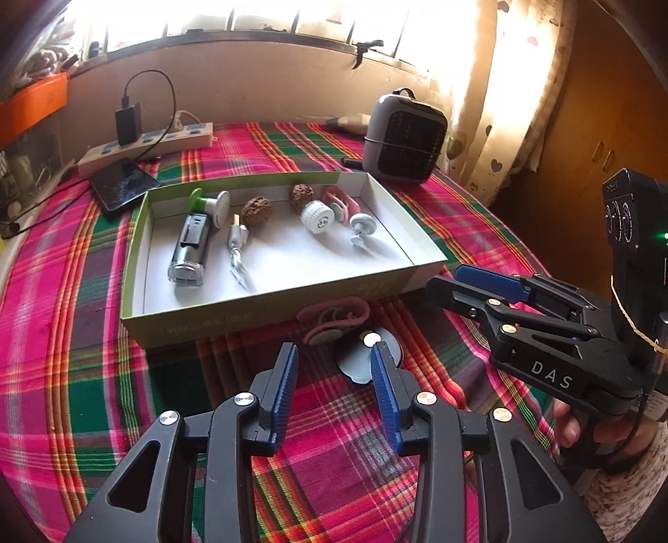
### Is the white hook at pixel (363, 227) nearer the camera than the shallow green box at pixel (267, 311), or is it the reverse? Use a full sentence.
Looking at the white hook at pixel (363, 227) and the shallow green box at pixel (267, 311), the camera sits closer to the shallow green box.

### Camera-to-grey desk fan at pixel (403, 138) range in meters? Use a full sentence.
Along the camera's viewing axis, the grey desk fan at pixel (403, 138) is 0.302 m out.

### Hey, which is nearer the camera, the spot at (230, 170) or the white cap at pixel (317, 215)? Use a full sentence.
Of the spot at (230, 170) and the white cap at pixel (317, 215), the lower depth value goes to the white cap at pixel (317, 215).

### Hey, which is nearer the camera, the pink clip at pixel (340, 198) or the metal clip at pixel (237, 244)? Use a full sentence.
In this photo, of the pink clip at pixel (340, 198) and the metal clip at pixel (237, 244), the one closer to the camera is the metal clip.

### How far away does the spot at (158, 277) sit from the point where this was shot in meters? Use a full sentence.
From where the picture was taken, the spot at (158, 277) is about 0.167 m away.

### How much further away from here is the spot at (470, 246) than the green-and-white spool at pixel (211, 202) in meters? Use a full sentence.
The spot at (470, 246) is farther from the camera than the green-and-white spool at pixel (211, 202) by 0.103 m.

### Which object has the greater depth, the spot at (305, 126) or the dark phone at pixel (123, 183)? Use a full sentence.
Checking the spot at (305, 126) against the dark phone at pixel (123, 183), the farther from the camera turns out to be the spot at (305, 126).

### Does the spot at (541, 381) sit beyond the 0.04 m mark from the camera?
Yes.

